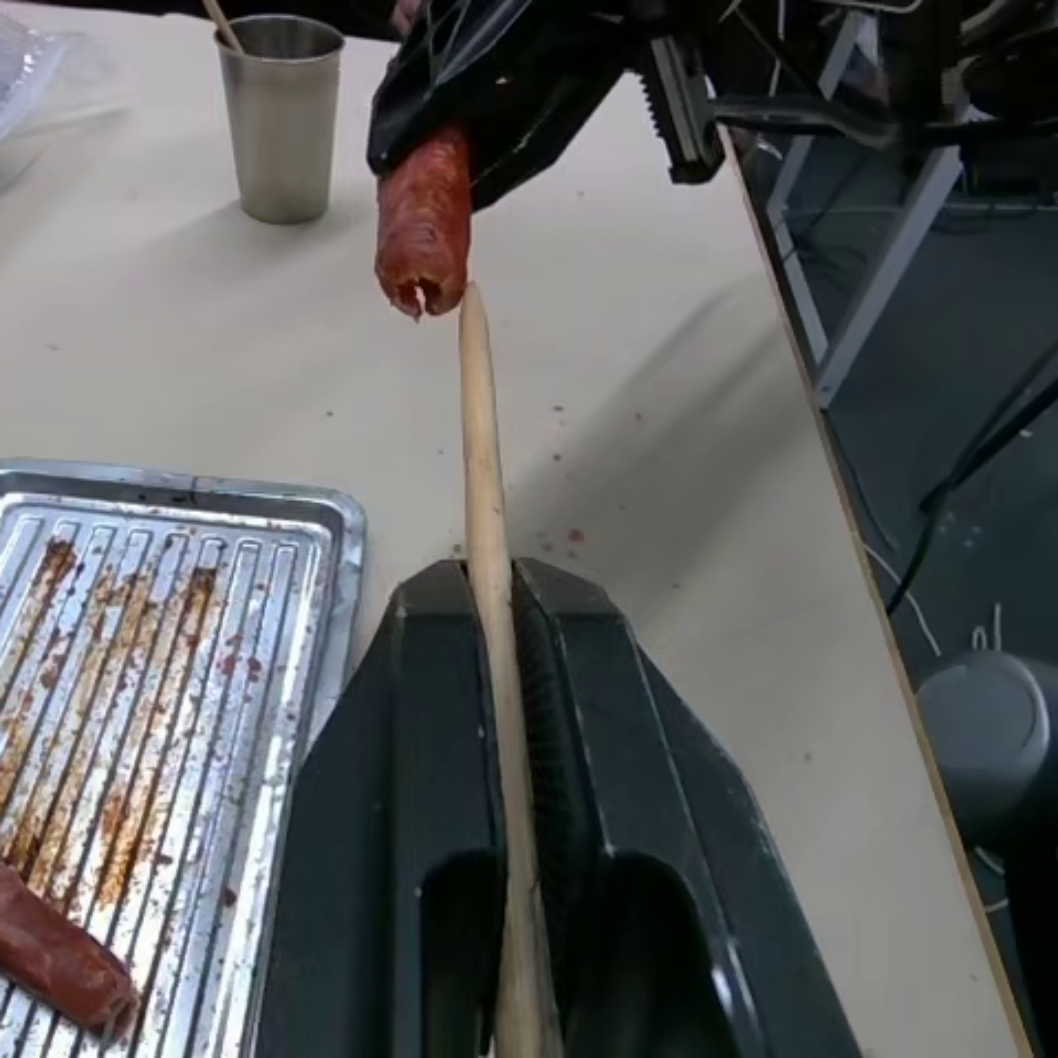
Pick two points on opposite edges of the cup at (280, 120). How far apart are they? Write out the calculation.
True span: about 5.1 cm
Edges: (230, 120), (333, 120)
Span in the image = 333 - 230 = 103 px
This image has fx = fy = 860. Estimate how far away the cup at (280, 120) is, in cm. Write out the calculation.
Depth = focal length * true span / span in the image = 860 * 5.1 / 103 = 42.6 cm
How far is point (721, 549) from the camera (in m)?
0.314
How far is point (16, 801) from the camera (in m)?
0.222
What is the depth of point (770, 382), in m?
0.391
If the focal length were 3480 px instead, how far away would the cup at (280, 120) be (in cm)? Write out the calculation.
Depth = focal length * true span / span in the image = 3480 * 5.1 / 103 = 172.3 cm
